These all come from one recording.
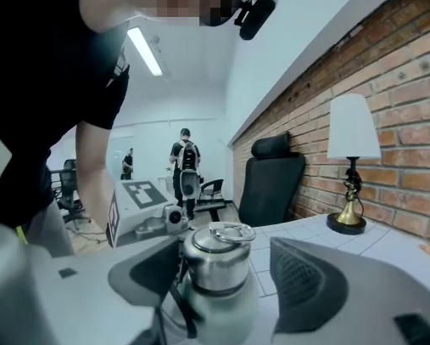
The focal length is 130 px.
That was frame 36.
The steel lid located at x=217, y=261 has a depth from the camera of 0.08 meters.
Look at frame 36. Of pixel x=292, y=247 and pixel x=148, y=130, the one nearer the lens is pixel x=292, y=247.
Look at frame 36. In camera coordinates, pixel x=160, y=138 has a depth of 3.01 meters.
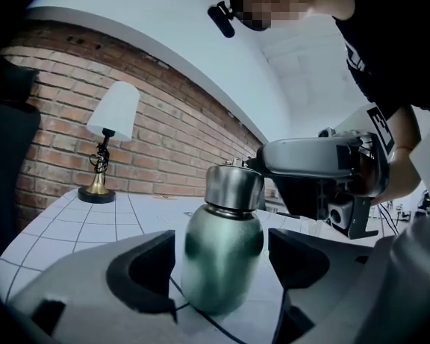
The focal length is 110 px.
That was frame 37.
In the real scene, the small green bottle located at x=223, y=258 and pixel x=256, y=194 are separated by 0.05 meters, point to point.
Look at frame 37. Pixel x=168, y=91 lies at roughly 0.52 meters from the camera.
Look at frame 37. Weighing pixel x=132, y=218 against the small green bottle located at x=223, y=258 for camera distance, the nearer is the small green bottle located at x=223, y=258.
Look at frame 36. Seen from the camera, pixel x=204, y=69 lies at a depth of 2.54 meters.
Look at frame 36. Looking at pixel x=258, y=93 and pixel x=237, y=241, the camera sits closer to pixel x=237, y=241.
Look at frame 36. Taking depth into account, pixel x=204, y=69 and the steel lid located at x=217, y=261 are 3.51 meters apart.
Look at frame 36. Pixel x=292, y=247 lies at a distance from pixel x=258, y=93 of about 1.13 meters.
